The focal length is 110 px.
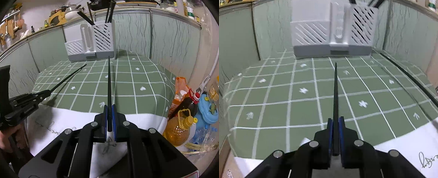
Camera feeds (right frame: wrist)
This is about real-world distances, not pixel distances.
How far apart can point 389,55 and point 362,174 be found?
0.43m

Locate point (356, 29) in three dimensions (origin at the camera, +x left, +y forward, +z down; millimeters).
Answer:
(-77, 283, -170)

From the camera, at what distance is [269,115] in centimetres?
16.0

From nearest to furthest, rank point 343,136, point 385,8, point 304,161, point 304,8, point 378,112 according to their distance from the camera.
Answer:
point 304,161 < point 343,136 < point 378,112 < point 304,8 < point 385,8

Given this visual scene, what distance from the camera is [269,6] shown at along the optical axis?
1.734 feet

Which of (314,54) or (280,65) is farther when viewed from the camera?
(314,54)

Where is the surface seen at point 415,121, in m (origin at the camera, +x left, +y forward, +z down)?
(-0.152, 0.151, 0.056)

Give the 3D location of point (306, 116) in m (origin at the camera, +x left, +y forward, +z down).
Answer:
(0.032, 0.163, 0.041)

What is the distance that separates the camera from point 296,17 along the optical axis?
0.26m

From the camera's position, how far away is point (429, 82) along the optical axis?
0.25m

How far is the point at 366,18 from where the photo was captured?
261 mm

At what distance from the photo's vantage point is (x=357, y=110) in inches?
6.79

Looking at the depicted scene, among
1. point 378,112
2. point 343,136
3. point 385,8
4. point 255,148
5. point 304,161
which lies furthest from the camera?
point 385,8

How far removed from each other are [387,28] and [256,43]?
90.9 cm

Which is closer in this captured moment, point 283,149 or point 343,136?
point 343,136

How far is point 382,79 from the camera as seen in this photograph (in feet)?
0.79

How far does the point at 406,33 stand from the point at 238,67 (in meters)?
1.08

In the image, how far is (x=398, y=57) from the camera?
1.258ft

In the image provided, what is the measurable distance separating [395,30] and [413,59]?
0.26m

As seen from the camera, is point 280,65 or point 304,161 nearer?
point 304,161

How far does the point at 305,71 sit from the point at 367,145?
221 millimetres

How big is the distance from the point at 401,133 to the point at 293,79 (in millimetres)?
226

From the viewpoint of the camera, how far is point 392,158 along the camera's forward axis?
0.06 metres
